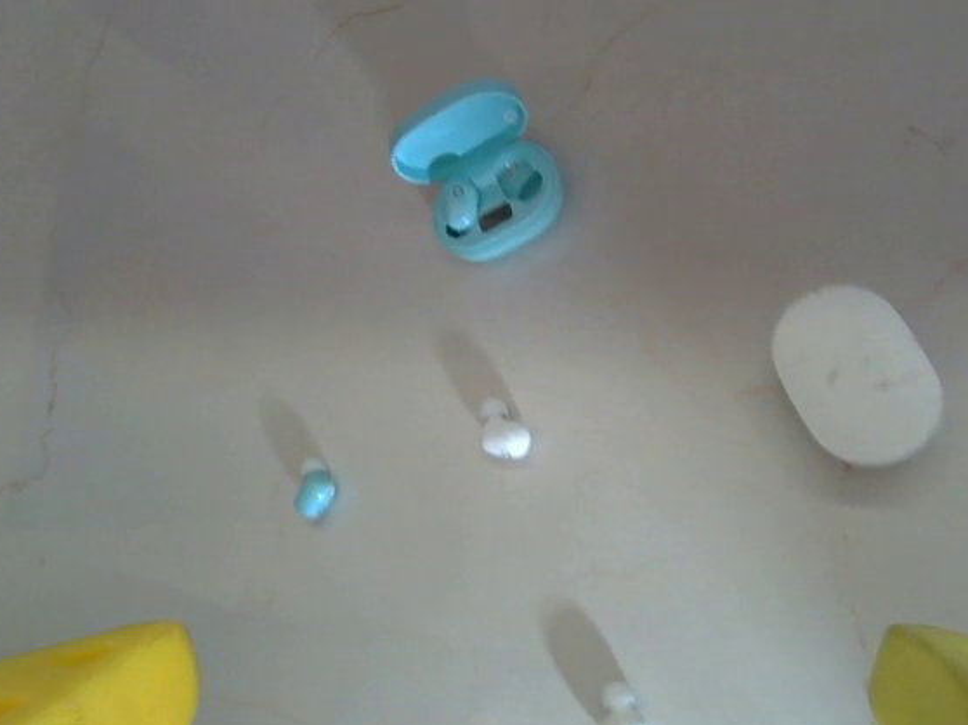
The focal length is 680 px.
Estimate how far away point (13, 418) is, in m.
0.447
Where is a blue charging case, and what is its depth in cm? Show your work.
Pixel: (462, 143)
Opposite edges: (436, 101), (526, 241)
Span in pixels = sqrt((526 - 436)^2 + (241 - 101)^2) = 166 px
True span ≈ 6.3 cm
Distance = focal length * true span / span in pixels = 680 * 6.3 / 166 = 25.8 cm
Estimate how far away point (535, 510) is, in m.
0.278
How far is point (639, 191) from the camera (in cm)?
27.5
